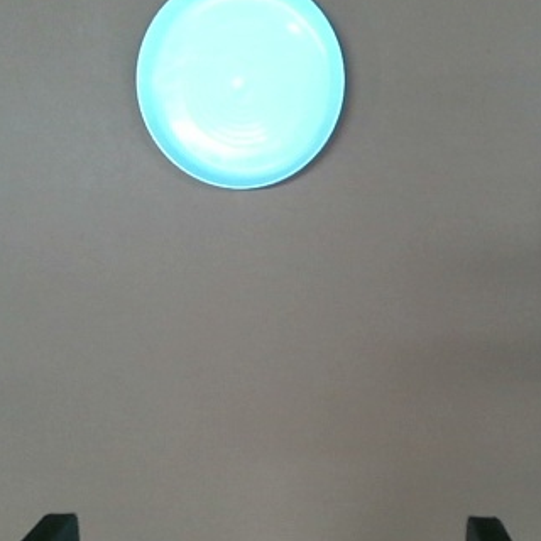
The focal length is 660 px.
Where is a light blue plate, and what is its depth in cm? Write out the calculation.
Position in the image: (242, 70)
Endpoints: (137, 80), (344, 80)
Size in the image = 344 - 137 = 207 px
Physical size ~ 18.3 cm
Distance = focal length * physical size / size in the image = 660 * 18.3 / 207 = 58.3 cm
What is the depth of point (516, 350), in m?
0.624
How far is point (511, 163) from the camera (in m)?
0.593
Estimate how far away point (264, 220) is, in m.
0.615
